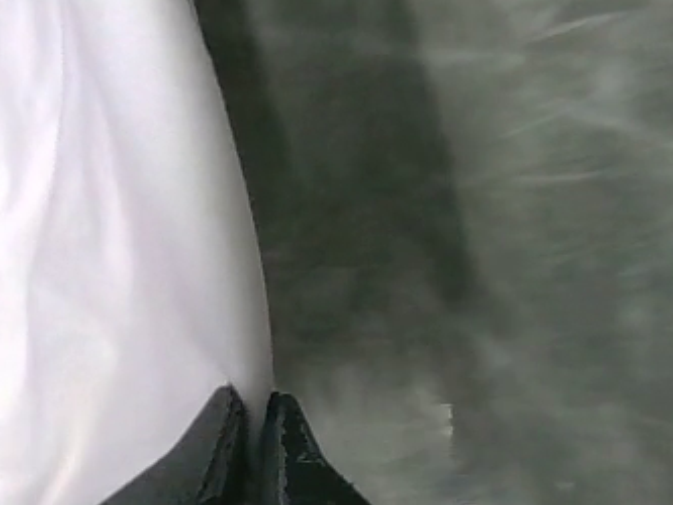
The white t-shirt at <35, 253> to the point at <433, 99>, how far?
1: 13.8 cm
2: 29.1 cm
1: 13.8 cm
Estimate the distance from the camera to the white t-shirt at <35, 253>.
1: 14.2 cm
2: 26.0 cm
2: 26.0 cm
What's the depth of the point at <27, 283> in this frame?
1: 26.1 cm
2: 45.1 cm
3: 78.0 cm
1: 26.1 cm
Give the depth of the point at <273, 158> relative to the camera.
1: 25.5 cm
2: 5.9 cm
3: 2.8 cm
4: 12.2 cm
1: 25.5 cm
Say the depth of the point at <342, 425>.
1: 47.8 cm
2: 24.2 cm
2: 24.2 cm
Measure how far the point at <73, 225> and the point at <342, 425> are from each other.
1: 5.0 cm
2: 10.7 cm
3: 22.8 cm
2: 10.7 cm
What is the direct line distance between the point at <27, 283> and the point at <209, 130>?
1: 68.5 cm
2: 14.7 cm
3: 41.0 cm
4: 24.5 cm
2: 14.7 cm
